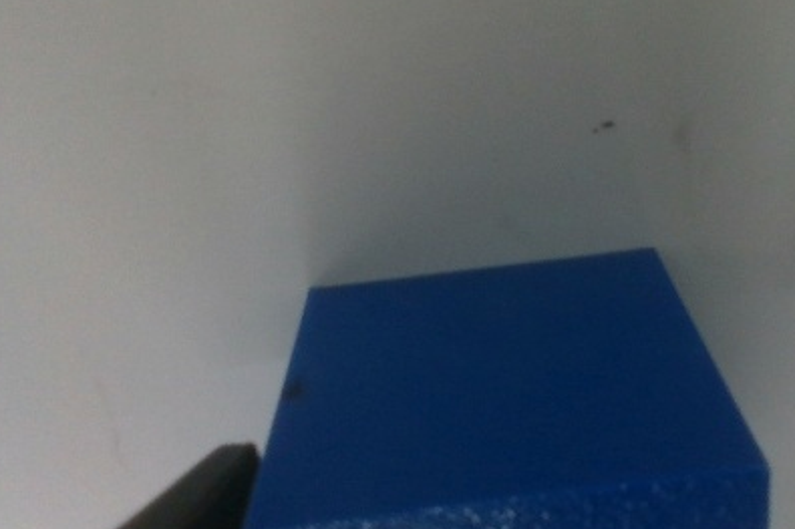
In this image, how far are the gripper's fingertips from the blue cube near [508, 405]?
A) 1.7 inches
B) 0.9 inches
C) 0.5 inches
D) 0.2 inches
B
